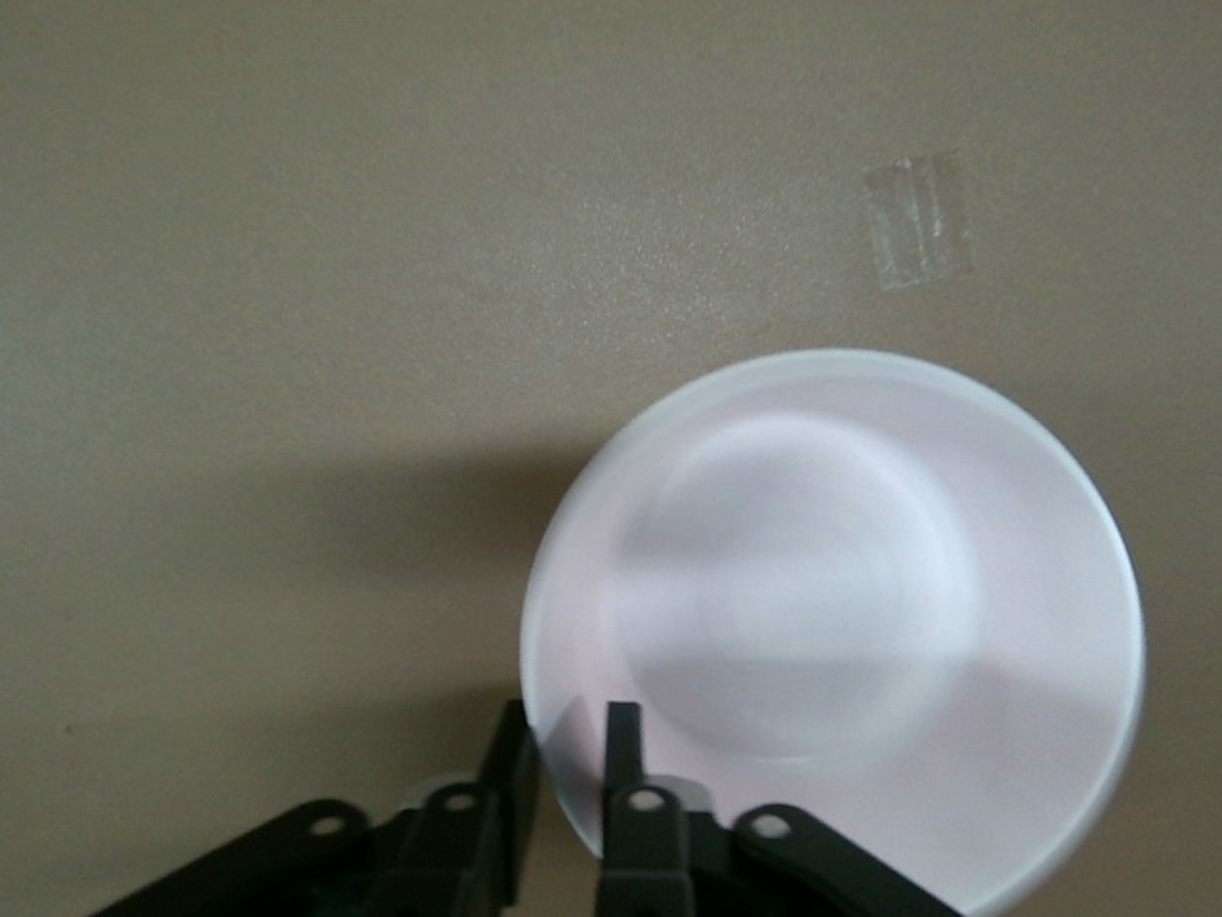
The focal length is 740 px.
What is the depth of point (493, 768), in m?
0.131
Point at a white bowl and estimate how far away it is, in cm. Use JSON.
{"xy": [850, 577], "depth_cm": 17.6}
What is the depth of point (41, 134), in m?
0.178
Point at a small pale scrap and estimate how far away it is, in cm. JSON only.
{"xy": [919, 218], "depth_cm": 17.7}
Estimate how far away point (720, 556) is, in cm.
17.6
